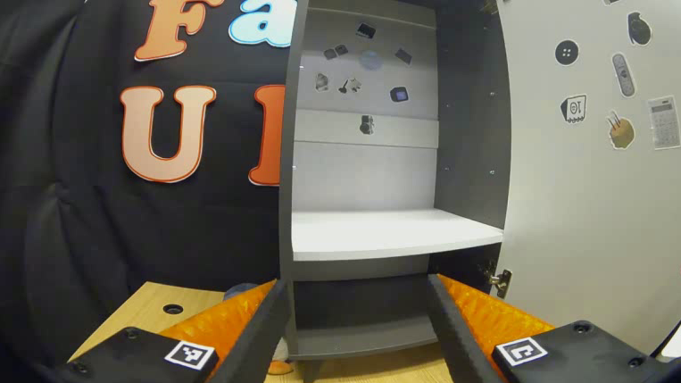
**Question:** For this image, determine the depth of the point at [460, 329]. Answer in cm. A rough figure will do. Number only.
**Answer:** 10

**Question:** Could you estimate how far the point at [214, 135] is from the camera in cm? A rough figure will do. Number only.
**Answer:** 69

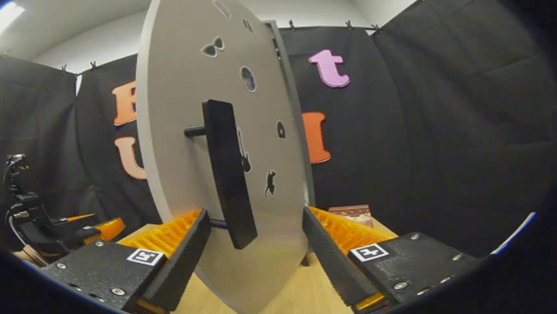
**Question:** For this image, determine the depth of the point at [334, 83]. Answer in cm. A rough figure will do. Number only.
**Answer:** 99

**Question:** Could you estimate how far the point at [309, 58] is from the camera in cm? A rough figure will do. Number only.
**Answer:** 99

